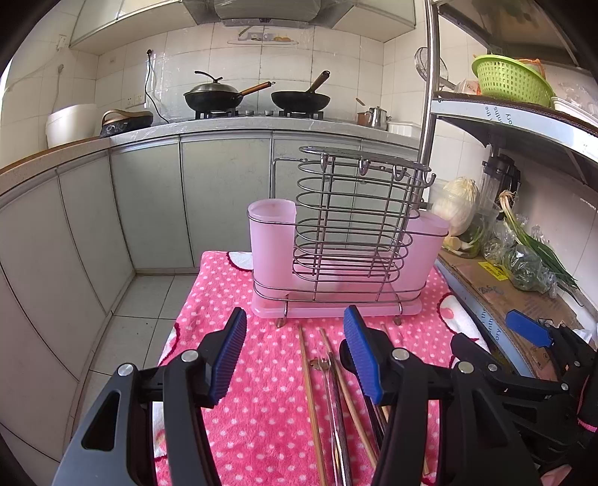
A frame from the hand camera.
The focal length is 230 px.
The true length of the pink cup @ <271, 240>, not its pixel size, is 14 cm.
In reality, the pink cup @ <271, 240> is 5 cm wide.
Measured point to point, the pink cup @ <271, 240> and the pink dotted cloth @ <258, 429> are 22 cm apart.
